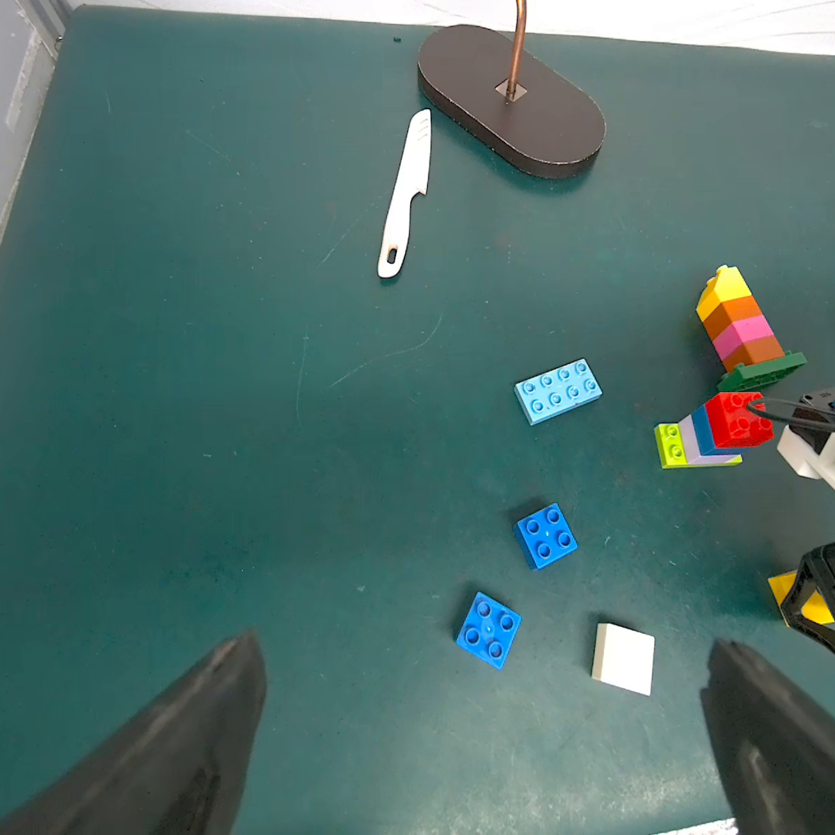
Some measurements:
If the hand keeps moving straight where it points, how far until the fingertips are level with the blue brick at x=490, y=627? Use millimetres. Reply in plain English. The axial distance from the jaws to the blue brick at x=490, y=627 is 141 mm.
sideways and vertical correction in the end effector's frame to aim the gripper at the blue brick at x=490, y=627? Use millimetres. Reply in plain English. The alignment correction needed for the blue brick at x=490, y=627 in the gripper frame is 3 mm right and 161 mm down.
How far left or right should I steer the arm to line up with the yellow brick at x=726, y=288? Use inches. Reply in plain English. Seen from the wrist camera, the yellow brick at x=726, y=288 is offset from the fingertips by 8 in right.
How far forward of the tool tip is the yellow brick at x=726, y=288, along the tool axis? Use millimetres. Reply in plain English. Along the tool axis, the yellow brick at x=726, y=288 sits beyond the tool tip by 331 mm.
